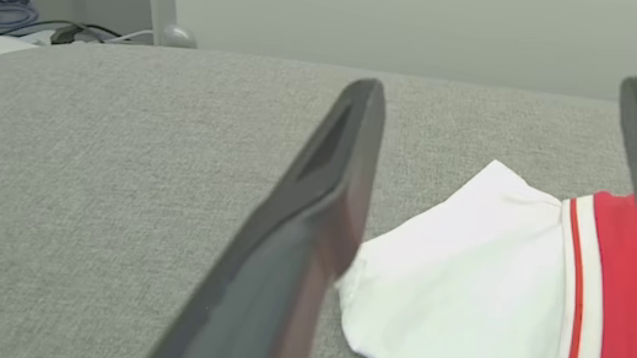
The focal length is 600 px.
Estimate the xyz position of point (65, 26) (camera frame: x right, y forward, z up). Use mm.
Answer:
(-456, 1203, 286)

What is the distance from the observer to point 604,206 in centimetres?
30.4

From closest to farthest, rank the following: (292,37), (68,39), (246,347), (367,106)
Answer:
(246,347) < (367,106) < (292,37) < (68,39)

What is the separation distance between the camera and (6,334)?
283mm

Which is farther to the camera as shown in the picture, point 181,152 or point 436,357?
point 181,152

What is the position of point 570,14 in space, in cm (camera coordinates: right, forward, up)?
(27.6, 61.5, 18.1)

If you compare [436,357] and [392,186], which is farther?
[392,186]

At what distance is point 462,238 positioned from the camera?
30.0 cm

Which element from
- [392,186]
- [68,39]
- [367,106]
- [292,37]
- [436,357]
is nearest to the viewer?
[367,106]

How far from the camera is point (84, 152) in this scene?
1.239ft

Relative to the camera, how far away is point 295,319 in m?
0.08

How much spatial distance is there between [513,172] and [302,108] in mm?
146

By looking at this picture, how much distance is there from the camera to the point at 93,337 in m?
0.28

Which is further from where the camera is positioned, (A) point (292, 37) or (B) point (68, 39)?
(B) point (68, 39)

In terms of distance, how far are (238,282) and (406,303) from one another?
0.21m

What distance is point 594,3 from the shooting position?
1.967ft

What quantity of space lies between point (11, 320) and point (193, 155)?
0.388 ft

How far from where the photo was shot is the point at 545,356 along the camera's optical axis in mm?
254

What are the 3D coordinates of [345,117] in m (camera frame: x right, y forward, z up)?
(0.004, 0.096, 0.010)

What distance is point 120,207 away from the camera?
338 mm

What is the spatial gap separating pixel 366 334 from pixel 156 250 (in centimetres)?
10.9

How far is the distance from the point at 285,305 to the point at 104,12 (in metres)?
1.42

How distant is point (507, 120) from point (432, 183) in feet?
0.32
